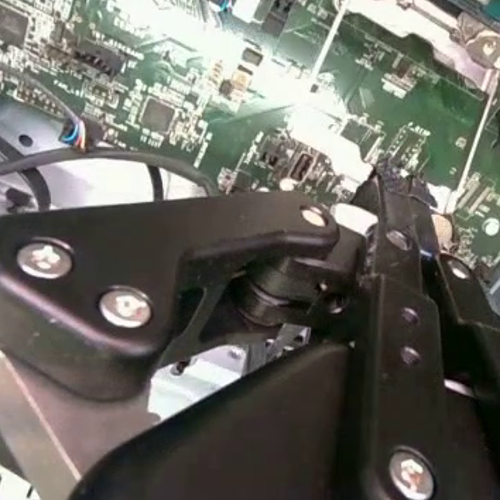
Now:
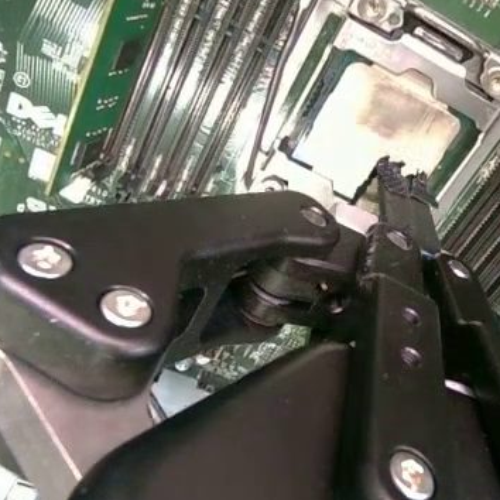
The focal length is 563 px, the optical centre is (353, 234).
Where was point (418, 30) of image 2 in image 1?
out of view
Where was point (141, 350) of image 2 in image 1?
on the gripper
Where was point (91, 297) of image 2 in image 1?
on the gripper
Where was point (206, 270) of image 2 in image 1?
on the gripper
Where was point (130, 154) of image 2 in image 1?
out of view
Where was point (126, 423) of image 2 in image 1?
on the gripper
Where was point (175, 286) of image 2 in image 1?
on the gripper
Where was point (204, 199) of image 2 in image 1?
on the gripper
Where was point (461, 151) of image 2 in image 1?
out of view
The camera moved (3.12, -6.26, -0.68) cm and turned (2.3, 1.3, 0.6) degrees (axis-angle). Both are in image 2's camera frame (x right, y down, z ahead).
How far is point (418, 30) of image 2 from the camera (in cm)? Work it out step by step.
Same point in image 1: out of view, so can't triangulate
Estimated depth ≈ 17.0 cm
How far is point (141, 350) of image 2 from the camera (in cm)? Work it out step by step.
Same point in image 1: it moves with the camera, so can't triangulate
Estimated depth ≈ 6.6 cm
